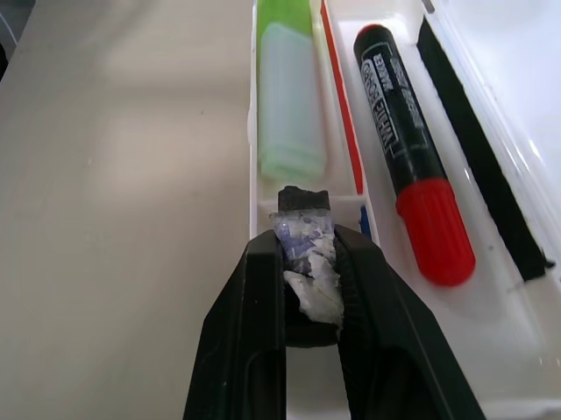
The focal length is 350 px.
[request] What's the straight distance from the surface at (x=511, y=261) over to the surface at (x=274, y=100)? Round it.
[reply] 0.11 meters.
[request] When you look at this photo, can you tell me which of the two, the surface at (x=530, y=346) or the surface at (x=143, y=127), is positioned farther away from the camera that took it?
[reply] The surface at (x=143, y=127).
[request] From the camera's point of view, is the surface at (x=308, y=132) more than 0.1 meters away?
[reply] Yes.
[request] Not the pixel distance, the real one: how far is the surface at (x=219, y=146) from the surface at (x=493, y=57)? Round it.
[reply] 0.13 meters.
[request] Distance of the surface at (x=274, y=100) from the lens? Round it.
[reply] 0.15 meters.
